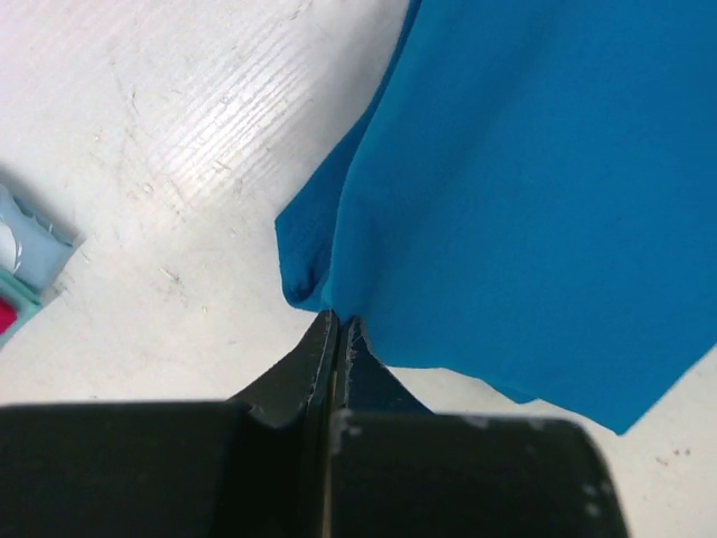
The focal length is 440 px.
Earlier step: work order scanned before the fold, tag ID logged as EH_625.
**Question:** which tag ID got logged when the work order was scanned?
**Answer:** The logged tag ID was EH_625.

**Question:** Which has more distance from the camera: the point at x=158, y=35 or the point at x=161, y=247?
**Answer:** the point at x=161, y=247

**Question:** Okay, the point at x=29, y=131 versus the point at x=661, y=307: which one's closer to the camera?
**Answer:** the point at x=29, y=131

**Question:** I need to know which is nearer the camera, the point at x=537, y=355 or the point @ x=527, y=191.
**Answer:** the point @ x=527, y=191

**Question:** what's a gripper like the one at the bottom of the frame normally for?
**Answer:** It's for grasping and moving objects.

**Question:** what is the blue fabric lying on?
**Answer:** It's lying on a whitish, scuffed flat surface.

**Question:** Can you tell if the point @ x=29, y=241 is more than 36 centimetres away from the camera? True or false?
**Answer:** false

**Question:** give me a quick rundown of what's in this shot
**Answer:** A dark two-fingered gripper is at the edge of a piece of blue fabric on a scuffed whitish surface, with some light blue, teal and red items partly visible at the left edge.

